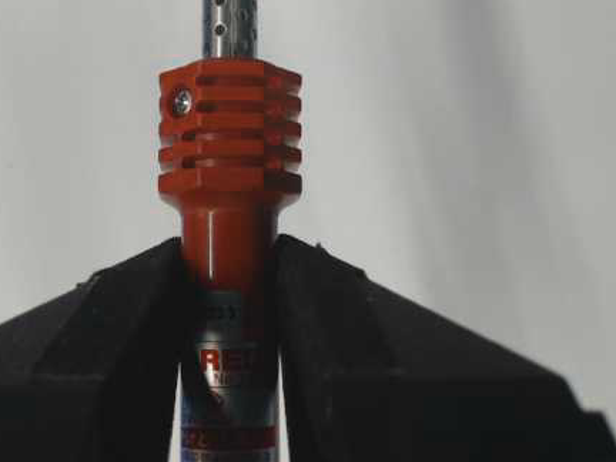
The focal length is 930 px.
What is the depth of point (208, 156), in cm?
14.9
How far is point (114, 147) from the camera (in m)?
0.243
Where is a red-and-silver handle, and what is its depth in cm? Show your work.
Pixel: (230, 344)
Edges: (170, 203), (285, 203)
Size in the image = 285 - 170 = 115 px
Real size ≈ 1.9 cm
Depth = focal length × real size / size in the image = 930 × 1.9 / 115 = 15.4 cm
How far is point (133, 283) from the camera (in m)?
0.121
